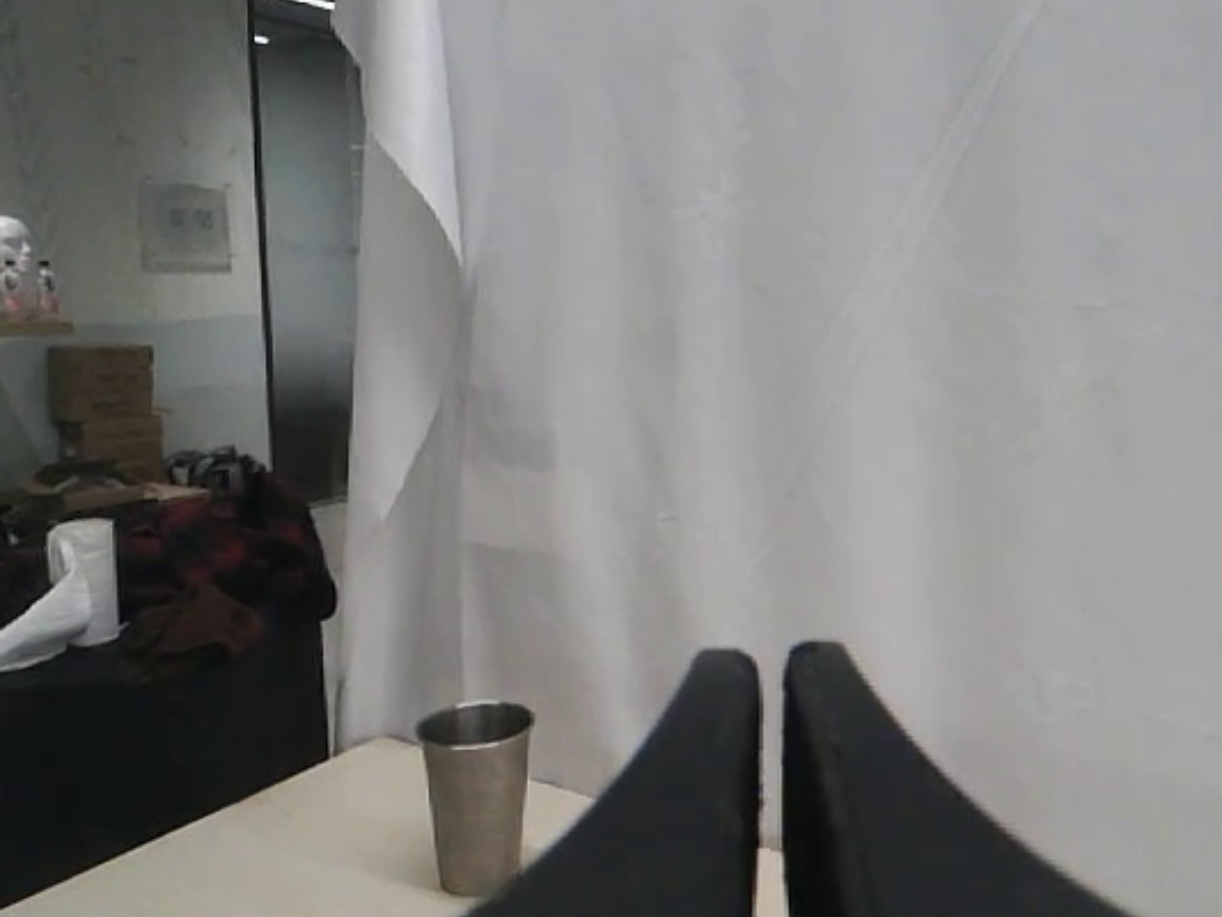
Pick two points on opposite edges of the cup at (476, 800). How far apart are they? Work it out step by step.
Physical span ≈ 7.2 cm
Edge pixels: (429, 800), (526, 800)
Span in pixels = 526 - 429 = 97 px
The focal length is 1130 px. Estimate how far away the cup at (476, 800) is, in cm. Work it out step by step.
Depth = focal length · physical span / span in pixels = 1130 · 7.2 / 97 = 83.9 cm
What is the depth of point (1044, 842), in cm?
82.7
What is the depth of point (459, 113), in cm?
102.0
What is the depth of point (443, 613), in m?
1.12
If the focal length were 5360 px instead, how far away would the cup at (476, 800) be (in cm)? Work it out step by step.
Depth = focal length · physical span / span in pixels = 5360 · 7.2 / 97 = 397.9 cm
